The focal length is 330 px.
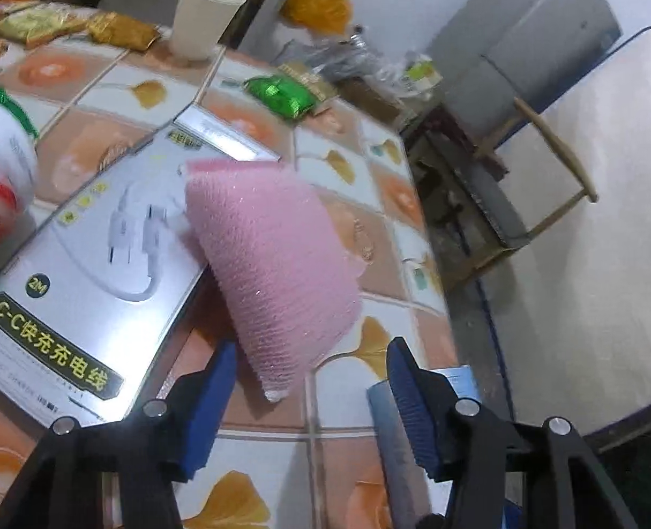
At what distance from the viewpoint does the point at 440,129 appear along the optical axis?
1210mm

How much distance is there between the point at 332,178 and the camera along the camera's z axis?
30.2 centimetres

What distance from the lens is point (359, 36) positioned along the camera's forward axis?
5.110 feet

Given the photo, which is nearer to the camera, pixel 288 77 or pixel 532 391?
pixel 288 77

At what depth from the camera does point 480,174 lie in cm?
96.6

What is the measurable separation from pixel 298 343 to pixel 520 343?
1.340 meters

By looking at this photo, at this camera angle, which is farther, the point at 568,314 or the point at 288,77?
the point at 568,314

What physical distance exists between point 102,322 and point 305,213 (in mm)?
109

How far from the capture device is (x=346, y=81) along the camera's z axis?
124.7 cm

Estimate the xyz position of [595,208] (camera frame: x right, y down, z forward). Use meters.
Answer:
(1.126, -0.231, 1.013)

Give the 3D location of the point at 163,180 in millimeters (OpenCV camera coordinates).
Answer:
(-85, -44, 154)

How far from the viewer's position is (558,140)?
2.832 feet

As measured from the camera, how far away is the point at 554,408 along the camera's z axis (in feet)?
3.062

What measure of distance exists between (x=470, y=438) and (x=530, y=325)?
4.500 ft

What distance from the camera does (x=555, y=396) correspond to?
3.110 feet

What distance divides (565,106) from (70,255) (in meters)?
1.952

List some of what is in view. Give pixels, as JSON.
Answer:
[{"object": "pink mesh scouring sponge", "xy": [274, 266]}, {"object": "silver charging-cable box", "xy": [99, 266]}]

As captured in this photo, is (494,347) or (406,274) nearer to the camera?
(406,274)
